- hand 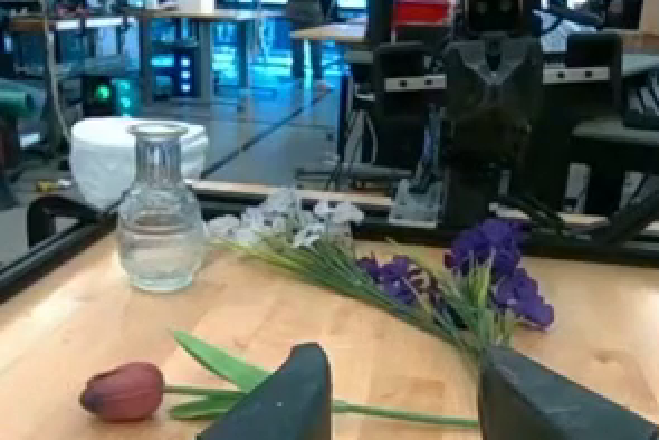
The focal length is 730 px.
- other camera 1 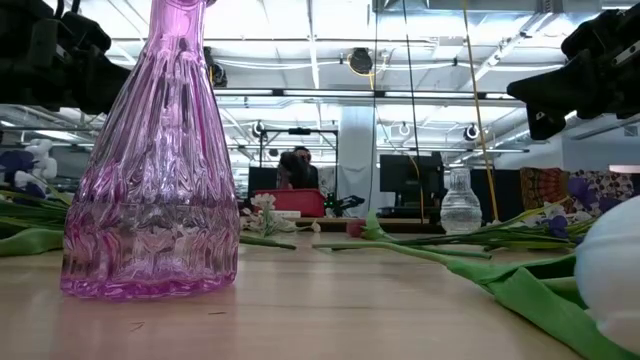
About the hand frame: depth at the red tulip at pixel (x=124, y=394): 41.0 cm.
